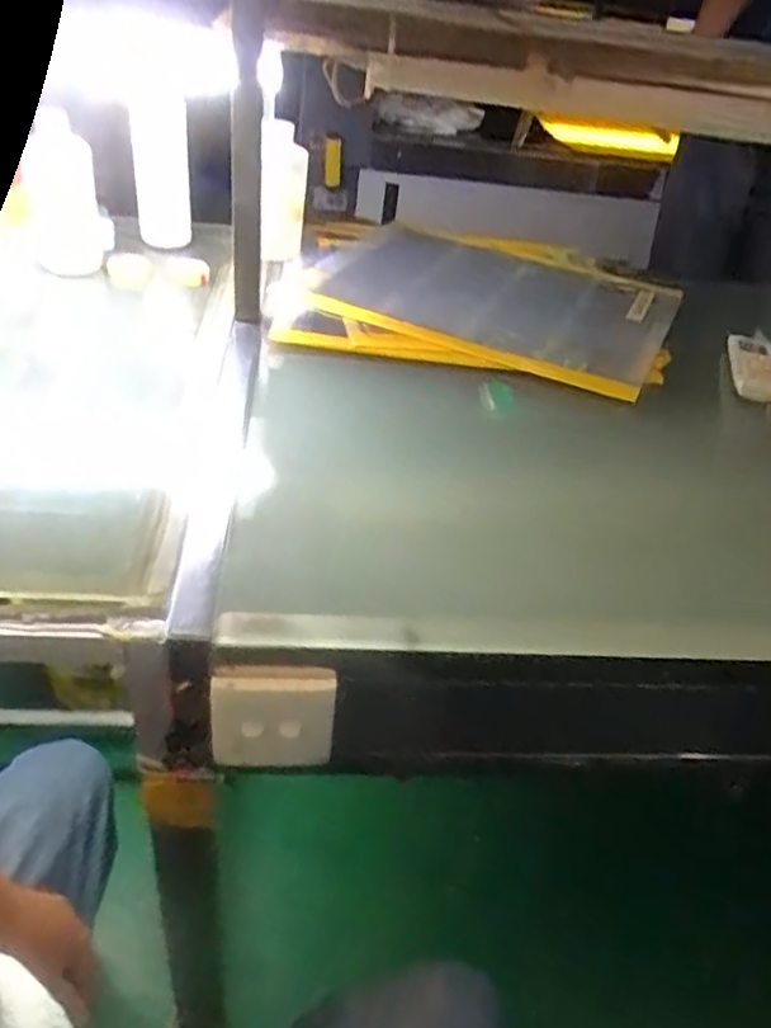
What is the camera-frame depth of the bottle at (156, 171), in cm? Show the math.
Opposite edges: (156, 91), (163, 250)
True span across the line of sight ≈ 20.0 cm
Apparent span = √((163 - 156)² + (250 - 91)²) = 159 px
Focal length ≈ 790 px
Distance from the camera = focal length × true span / apparent span = 790 × 20.0 / 159 = 99.4 cm
